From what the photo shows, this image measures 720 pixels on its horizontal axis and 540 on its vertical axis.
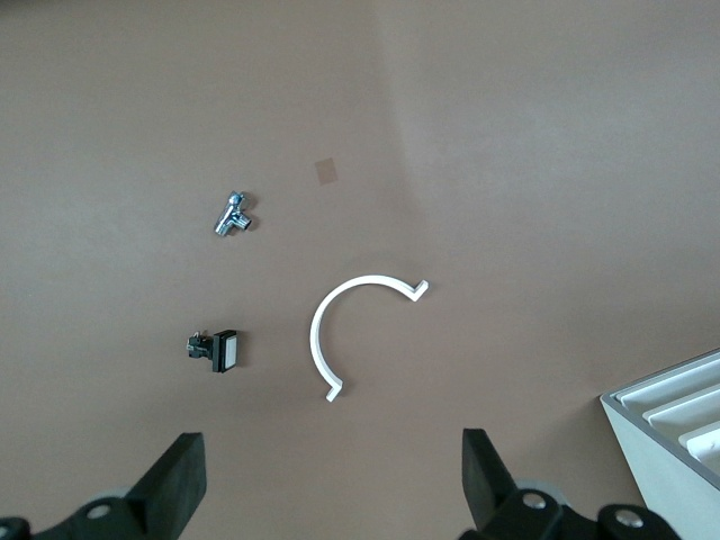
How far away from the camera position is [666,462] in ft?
1.441

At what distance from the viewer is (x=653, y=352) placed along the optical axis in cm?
56.2

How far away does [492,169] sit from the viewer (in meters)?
0.548

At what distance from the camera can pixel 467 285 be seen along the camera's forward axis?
1.852 feet

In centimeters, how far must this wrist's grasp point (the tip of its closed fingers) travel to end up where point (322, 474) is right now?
48.7

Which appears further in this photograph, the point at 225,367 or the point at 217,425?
the point at 217,425

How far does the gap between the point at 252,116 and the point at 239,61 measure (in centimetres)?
7.1

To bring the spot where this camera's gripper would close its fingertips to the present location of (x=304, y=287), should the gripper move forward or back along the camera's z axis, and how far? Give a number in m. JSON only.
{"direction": "forward", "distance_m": 0.411}

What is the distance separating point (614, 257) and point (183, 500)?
570mm

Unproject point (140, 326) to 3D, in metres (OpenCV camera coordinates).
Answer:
(-0.305, 0.071, 0.592)

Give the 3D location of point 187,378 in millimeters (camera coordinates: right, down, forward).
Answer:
(-242, 142, 596)

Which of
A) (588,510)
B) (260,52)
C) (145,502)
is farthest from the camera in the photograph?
(588,510)

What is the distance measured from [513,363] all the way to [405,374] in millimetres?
142

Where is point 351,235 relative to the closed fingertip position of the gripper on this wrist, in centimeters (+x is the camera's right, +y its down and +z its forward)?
(-0.5, -11.3, 40.1)

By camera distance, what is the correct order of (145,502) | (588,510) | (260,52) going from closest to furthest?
(145,502) → (260,52) → (588,510)

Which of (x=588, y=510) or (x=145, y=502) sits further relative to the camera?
(x=588, y=510)

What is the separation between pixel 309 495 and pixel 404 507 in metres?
0.132

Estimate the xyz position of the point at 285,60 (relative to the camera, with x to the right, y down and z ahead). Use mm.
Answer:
(-99, -271, 547)

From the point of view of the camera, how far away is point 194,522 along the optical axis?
614 mm

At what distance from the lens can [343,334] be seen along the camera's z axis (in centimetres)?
57.9

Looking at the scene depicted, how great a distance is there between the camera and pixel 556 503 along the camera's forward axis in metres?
0.103

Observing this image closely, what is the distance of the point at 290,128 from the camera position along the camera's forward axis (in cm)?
55.6

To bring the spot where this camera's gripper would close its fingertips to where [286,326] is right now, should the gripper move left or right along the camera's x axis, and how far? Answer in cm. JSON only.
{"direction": "left", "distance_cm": 9.3}

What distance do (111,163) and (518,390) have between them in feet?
2.019

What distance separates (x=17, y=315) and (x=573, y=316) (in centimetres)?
75.2

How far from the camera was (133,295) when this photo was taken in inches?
23.16
